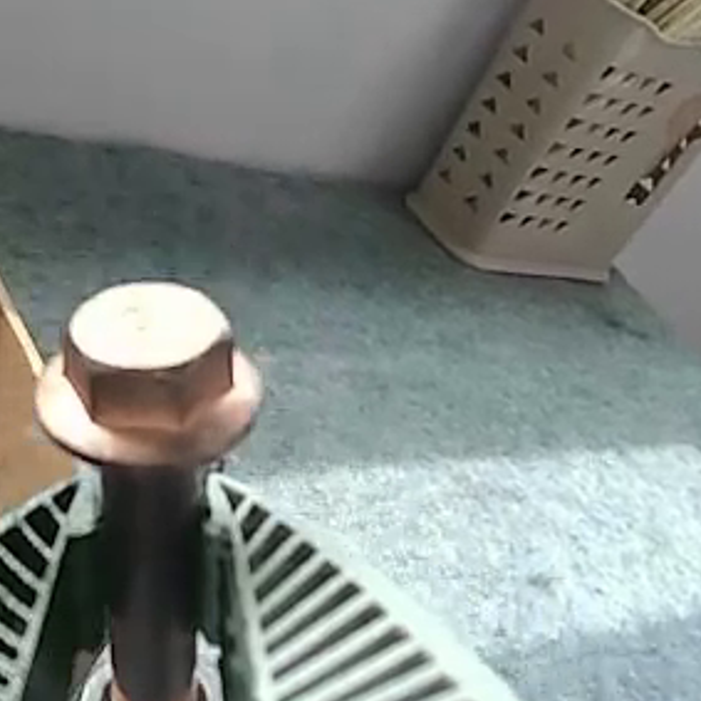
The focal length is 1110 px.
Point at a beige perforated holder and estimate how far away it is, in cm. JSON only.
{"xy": [595, 105], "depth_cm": 53.8}
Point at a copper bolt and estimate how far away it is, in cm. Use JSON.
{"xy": [149, 385], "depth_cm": 10.5}
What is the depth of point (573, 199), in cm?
59.0
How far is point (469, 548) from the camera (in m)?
0.422
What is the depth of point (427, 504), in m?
0.434
